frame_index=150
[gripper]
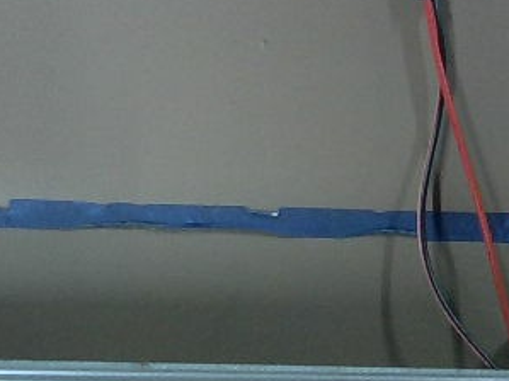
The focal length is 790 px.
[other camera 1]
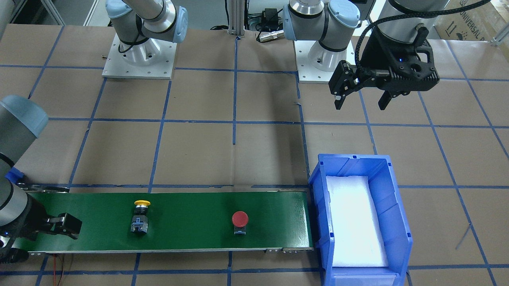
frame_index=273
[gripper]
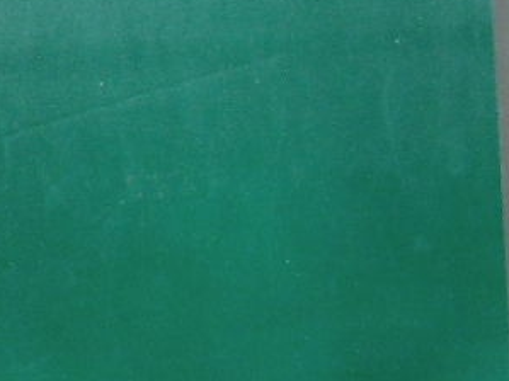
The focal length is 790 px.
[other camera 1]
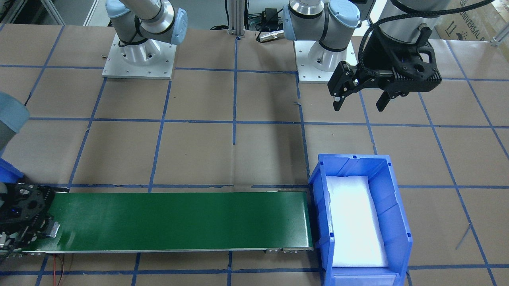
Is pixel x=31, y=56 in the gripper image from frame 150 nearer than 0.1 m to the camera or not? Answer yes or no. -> No
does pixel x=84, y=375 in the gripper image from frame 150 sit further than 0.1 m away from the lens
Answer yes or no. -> Yes
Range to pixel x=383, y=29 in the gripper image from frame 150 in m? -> 0.264
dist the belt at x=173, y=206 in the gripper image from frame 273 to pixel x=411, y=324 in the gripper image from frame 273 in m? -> 0.064
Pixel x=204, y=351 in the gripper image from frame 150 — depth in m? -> 0.263
